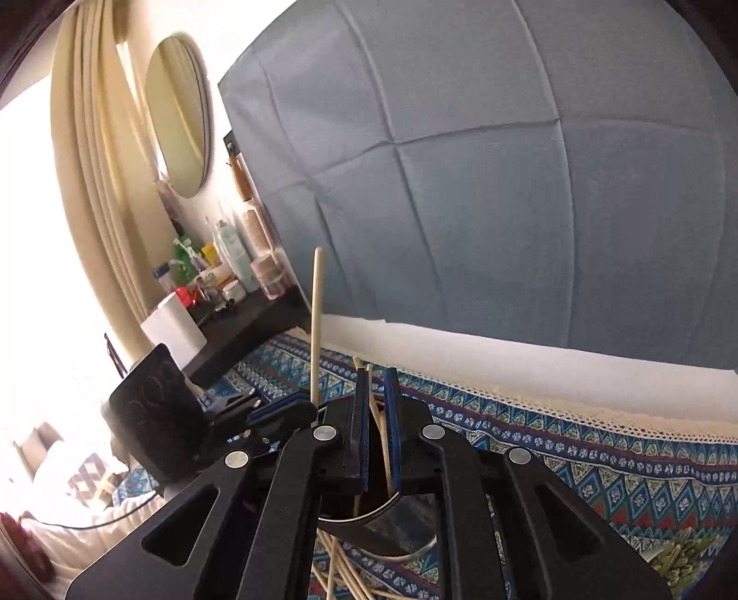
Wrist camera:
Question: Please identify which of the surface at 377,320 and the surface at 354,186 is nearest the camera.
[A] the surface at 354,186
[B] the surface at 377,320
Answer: A

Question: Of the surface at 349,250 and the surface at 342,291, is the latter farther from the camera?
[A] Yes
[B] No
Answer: A

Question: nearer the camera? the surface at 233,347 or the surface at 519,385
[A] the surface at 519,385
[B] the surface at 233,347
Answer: A

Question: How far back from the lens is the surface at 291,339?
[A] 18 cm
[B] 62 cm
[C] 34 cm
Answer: B

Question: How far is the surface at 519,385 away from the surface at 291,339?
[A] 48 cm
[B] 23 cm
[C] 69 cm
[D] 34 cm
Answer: A

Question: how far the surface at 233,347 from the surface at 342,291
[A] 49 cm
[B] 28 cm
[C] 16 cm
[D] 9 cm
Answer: B

